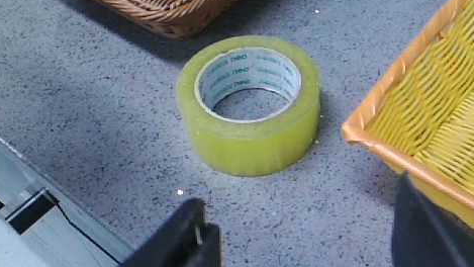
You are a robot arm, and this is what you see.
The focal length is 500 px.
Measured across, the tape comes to 10.3 centimetres.
